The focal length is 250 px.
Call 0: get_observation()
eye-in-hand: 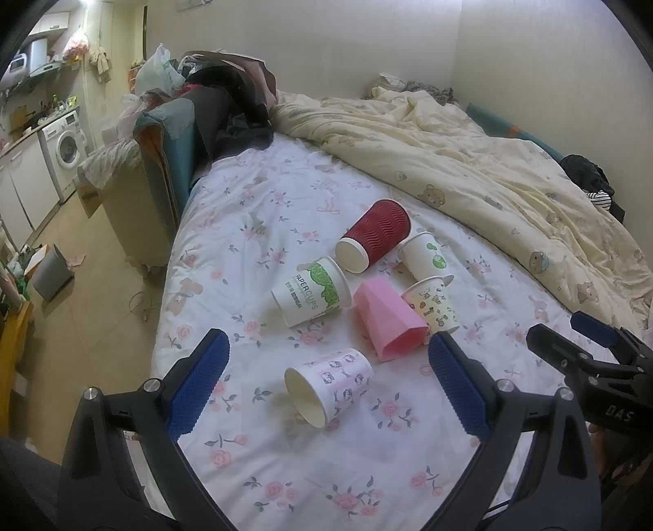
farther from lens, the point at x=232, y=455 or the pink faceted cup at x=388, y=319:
pink faceted cup at x=388, y=319
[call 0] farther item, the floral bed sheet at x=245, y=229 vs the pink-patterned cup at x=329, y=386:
floral bed sheet
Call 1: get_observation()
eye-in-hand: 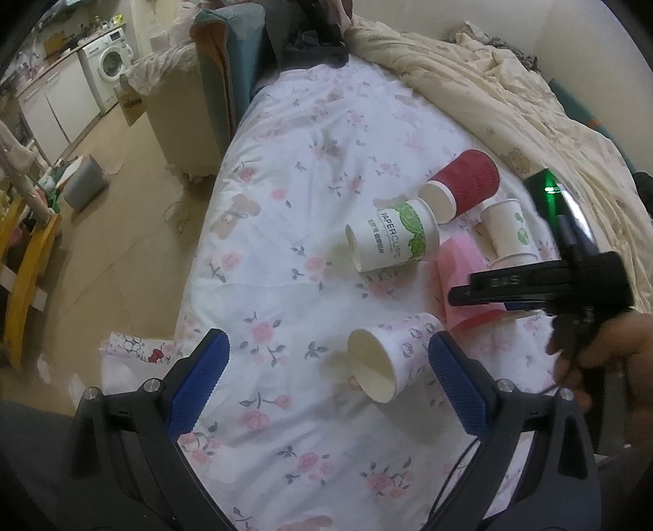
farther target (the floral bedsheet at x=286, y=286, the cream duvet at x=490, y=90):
cream duvet
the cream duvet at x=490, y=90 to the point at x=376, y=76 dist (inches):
13.7
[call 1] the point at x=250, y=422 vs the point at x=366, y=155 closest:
point at x=250, y=422
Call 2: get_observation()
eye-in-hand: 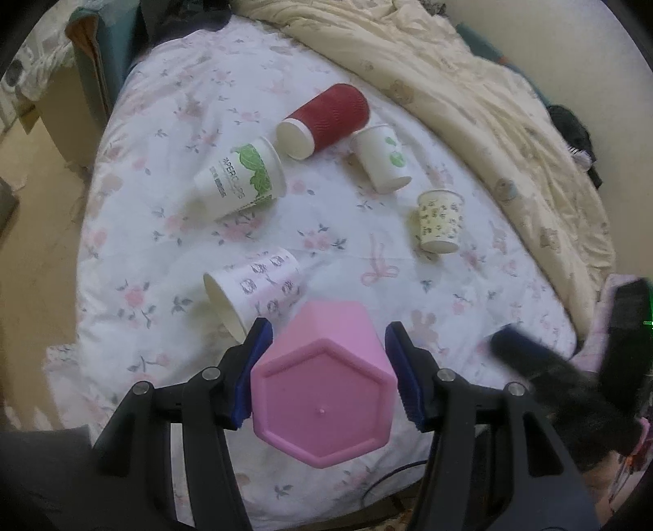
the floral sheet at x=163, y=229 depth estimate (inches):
8.9
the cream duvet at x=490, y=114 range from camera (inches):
19.3
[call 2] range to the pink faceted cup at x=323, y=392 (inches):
3.0
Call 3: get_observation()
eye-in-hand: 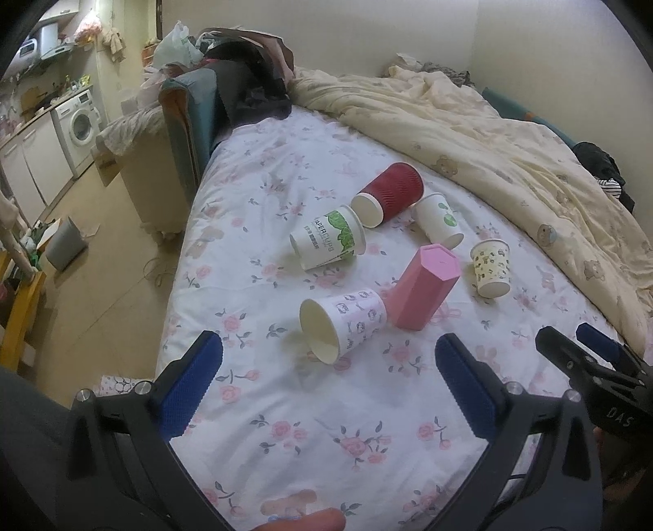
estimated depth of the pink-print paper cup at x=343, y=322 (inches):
8.8
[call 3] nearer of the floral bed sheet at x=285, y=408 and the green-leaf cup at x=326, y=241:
floral bed sheet
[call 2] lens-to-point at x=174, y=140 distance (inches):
10.4
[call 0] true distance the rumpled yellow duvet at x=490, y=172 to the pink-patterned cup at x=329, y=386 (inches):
32.1
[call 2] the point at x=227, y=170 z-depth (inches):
8.5
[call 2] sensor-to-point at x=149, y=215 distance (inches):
8.8
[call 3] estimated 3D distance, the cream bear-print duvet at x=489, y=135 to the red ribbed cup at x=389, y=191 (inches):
27.4
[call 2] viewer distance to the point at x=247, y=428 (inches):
7.2
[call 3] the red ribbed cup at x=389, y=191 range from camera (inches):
15.2
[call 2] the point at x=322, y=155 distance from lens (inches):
13.2
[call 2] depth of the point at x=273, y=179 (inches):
9.1
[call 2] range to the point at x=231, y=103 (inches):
12.4
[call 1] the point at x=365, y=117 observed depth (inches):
16.3
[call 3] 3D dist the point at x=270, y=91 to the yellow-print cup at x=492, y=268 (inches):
43.1
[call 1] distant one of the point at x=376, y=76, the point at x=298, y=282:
point at x=376, y=76
